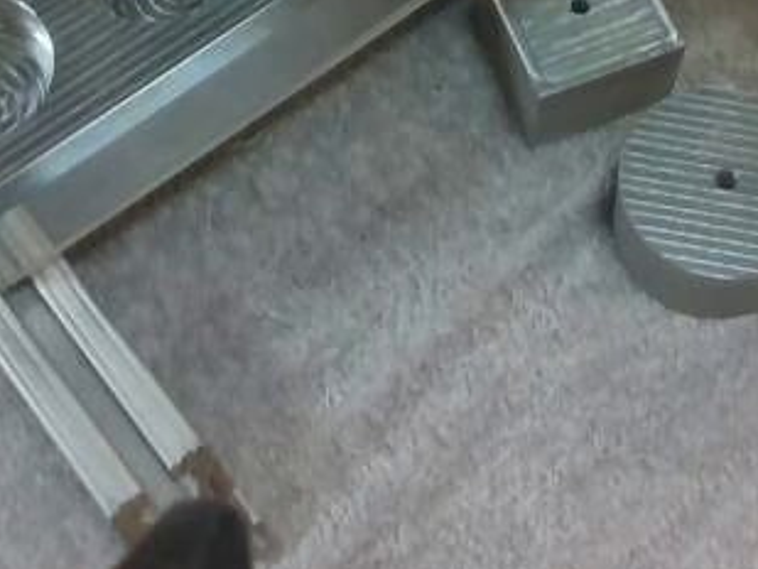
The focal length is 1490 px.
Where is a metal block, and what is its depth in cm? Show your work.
Position in the image: (585, 45)
Edges: (496, 65), (658, 0)
Size in the image = √((658 - 496)² + (65 - 0)²) = 175 px
True size ≈ 4.3 cm
Depth = focal length × true size / size in the image = 1490 × 4.3 / 175 = 36.6 cm
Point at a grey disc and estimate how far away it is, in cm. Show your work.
Position in the image: (722, 185)
Edges: (694, 315), (743, 95)
Size in the image = √((743 - 694)² + (315 - 95)²) = 225 px
True size ≈ 5.4 cm
Depth = focal length × true size / size in the image = 1490 × 5.4 / 225 = 35.8 cm
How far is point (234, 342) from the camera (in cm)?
35.8
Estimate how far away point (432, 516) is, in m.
0.340
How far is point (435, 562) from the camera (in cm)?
33.5
